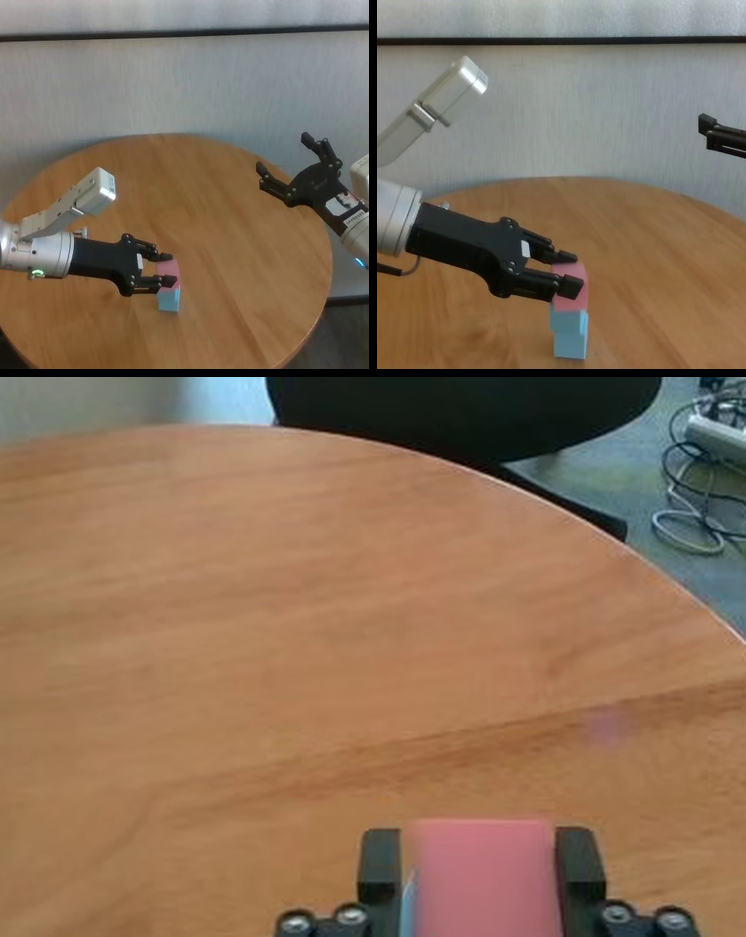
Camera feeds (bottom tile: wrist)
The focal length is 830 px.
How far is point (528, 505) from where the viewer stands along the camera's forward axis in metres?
0.39

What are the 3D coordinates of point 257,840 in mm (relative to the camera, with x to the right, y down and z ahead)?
(-39, 62, 285)

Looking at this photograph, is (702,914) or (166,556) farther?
(166,556)

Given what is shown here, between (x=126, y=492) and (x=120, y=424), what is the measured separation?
26.52 inches

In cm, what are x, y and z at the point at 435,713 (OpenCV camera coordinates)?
(2.4, 2.1, 31.3)

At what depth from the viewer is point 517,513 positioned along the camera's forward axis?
383 mm

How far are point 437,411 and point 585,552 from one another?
744 millimetres

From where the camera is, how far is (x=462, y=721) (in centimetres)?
30.9

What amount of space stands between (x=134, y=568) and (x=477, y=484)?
0.17 metres

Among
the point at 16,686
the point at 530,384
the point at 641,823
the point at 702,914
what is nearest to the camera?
the point at 702,914

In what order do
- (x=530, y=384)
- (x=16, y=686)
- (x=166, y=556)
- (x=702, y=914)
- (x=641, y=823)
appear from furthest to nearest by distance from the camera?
1. (x=530, y=384)
2. (x=166, y=556)
3. (x=16, y=686)
4. (x=641, y=823)
5. (x=702, y=914)

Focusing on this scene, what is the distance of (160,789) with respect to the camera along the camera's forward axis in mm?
302

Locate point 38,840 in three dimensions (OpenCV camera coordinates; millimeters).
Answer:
(-114, 63, 293)

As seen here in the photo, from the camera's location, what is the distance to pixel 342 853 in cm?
27.9

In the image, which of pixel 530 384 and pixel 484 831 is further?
pixel 530 384

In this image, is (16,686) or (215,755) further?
(16,686)

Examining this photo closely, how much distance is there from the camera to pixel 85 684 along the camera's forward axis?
338 mm

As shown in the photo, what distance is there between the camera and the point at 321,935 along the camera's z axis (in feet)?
0.48

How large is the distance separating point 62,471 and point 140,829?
223 mm

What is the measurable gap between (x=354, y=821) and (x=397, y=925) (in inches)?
5.46

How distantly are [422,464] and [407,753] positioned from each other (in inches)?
6.72

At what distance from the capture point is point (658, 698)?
307 mm

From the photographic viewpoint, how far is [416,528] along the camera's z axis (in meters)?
0.38
